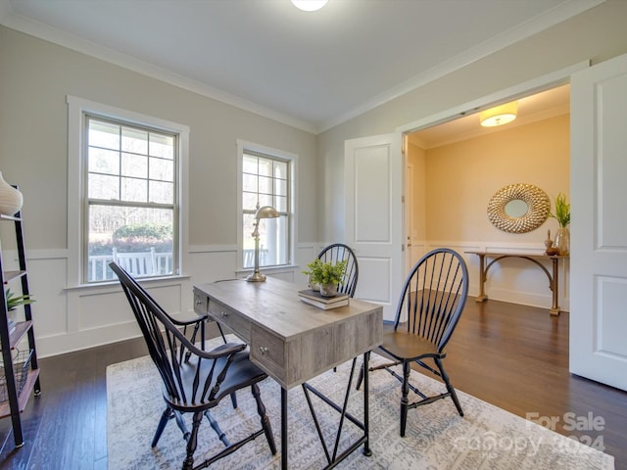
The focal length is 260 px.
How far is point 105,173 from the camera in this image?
2.68 metres

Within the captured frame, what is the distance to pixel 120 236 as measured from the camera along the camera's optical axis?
9.05 feet

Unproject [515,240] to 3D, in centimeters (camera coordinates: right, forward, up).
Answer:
(325, 420, -9)

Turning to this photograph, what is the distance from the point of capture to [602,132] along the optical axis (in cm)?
189

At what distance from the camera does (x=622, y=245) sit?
5.97 ft

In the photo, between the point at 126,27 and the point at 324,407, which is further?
the point at 126,27

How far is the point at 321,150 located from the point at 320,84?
1.28 meters

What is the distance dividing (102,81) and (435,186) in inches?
207

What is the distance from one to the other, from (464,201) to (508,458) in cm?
429

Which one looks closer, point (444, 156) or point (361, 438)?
point (361, 438)

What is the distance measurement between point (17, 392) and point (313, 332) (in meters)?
1.72

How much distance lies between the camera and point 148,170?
2.93 meters

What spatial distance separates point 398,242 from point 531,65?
6.54 feet

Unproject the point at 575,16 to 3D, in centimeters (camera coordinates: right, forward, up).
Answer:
(203, 202, 170)

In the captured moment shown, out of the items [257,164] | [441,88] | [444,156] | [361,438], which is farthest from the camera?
[444,156]

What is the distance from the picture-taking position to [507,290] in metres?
4.28

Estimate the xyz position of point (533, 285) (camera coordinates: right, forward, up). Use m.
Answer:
(3.39, 4.02, -0.78)

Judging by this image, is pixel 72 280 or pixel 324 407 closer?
pixel 324 407

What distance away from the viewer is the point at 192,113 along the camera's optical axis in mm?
3141

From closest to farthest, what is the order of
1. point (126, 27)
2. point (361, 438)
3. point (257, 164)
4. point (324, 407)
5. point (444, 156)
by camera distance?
1. point (361, 438)
2. point (324, 407)
3. point (126, 27)
4. point (257, 164)
5. point (444, 156)

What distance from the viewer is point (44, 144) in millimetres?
2324

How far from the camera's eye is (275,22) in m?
2.22

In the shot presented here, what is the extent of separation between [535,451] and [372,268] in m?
2.15
